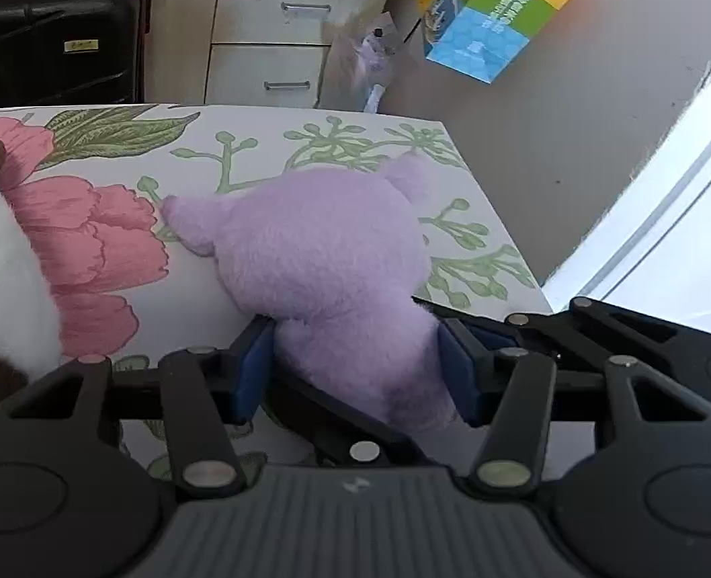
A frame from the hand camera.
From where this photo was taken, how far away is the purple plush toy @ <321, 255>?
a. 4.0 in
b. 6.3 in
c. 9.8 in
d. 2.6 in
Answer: b.
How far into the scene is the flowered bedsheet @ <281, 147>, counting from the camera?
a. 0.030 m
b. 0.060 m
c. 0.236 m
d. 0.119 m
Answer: c.
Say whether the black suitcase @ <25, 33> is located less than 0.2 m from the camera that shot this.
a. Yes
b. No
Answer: b.
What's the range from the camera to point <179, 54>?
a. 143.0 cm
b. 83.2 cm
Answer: b.
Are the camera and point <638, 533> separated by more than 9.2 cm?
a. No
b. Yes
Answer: a.
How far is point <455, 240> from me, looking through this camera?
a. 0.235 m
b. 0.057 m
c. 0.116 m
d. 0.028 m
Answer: a.
